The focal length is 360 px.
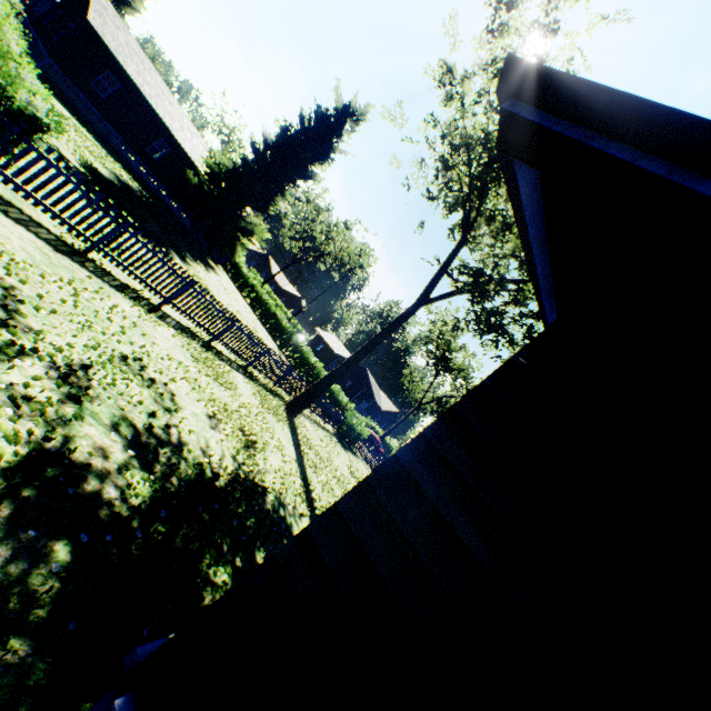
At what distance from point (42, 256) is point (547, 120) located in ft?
29.3

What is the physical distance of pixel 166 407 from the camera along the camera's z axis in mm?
7070

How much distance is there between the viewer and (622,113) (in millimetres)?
1198

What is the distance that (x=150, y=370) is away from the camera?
24.9 feet

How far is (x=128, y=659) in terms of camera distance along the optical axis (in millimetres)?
2221

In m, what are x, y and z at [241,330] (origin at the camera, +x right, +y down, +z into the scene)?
(-4.43, -0.97, 13.82)

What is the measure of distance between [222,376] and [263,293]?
27.4 m

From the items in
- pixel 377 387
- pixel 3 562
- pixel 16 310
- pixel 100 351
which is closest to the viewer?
pixel 3 562

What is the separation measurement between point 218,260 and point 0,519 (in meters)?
40.5

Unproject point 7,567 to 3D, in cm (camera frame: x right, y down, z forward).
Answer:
(-288, 175, 294)

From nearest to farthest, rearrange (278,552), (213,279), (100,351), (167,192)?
(278,552)
(100,351)
(213,279)
(167,192)

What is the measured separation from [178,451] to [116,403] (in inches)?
50.3

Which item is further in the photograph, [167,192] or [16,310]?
[167,192]

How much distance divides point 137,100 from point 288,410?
27449 millimetres

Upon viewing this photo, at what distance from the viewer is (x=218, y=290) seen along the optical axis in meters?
24.5

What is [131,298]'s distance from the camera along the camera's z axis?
9.40 m

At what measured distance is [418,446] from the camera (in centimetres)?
219

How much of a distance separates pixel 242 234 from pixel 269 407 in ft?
79.9

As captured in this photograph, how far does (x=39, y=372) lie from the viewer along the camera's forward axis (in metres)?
4.76

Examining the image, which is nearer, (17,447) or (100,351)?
(17,447)

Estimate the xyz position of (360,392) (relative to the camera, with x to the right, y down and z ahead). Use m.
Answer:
(0.80, 5.95, 56.88)

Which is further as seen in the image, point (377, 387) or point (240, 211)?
point (377, 387)

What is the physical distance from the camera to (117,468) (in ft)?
15.7
